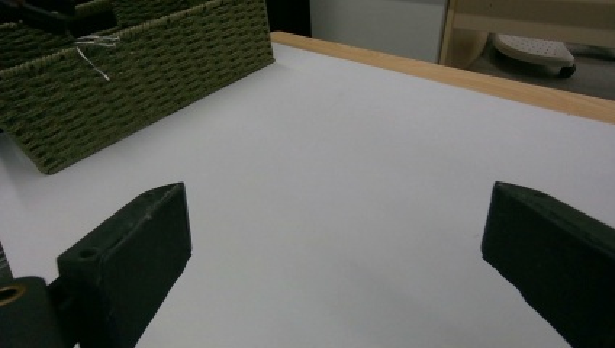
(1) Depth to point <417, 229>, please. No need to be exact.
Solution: 26 centimeters
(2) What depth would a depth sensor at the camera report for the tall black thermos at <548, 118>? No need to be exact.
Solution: I can't spot any tall black thermos.
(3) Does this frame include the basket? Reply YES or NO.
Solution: YES
